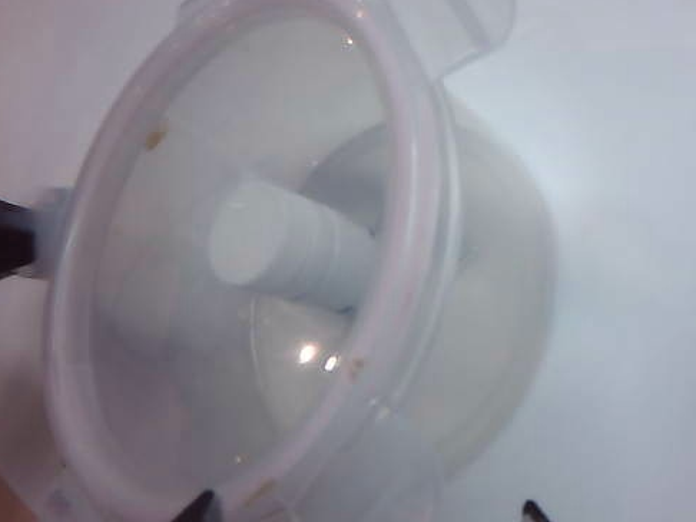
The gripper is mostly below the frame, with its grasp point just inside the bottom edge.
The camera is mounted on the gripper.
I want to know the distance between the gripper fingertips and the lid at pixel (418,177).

6.7cm.

